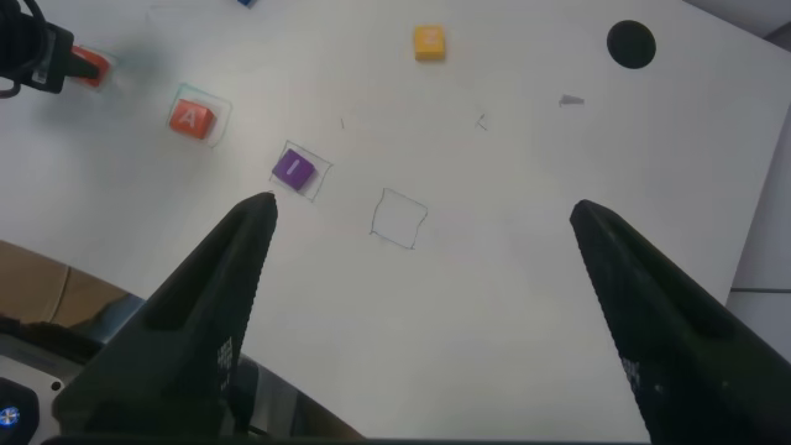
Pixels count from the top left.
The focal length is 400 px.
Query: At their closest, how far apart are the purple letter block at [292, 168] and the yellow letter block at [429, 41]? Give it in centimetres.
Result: around 16.1 cm
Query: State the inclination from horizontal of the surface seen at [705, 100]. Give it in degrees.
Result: around 0°
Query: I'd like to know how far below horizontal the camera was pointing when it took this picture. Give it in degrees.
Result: around 81°
